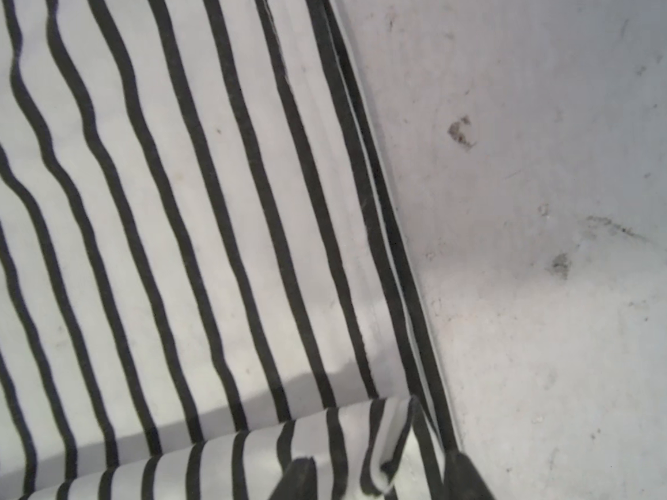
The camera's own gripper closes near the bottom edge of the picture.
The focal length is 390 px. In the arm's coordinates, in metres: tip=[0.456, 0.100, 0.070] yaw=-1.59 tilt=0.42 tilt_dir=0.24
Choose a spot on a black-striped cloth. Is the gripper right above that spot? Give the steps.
Black-striped cloth: at (128, 317)
Where the gripper would land: (386, 407)
Offset right in the picture: about -0.102 m
Offset up in the picture: about 0.025 m
Picture right, in the arm's axes = (cos(yaw), sin(yaw)) = (cos(-1.59), sin(-1.59)) = (-0.019, -1.000)
Picture up, in the arm's axes = (-sin(yaw), cos(yaw)) = (1.000, -0.019)
Move = offset right * picture right + offset up * picture up = -0.102 * (-0.019, -1.000) + 0.025 * (1.000, -0.019) = (0.027, 0.102) m
New position = tip + move = (0.456, 0.100) + (0.027, 0.102) = (0.483, 0.202) m
Distance to move = sqrt(0.027^2 + 0.102^2) = 0.106 m
Lined up (within 0.02 m)? 0.106 >= 0.02, so no
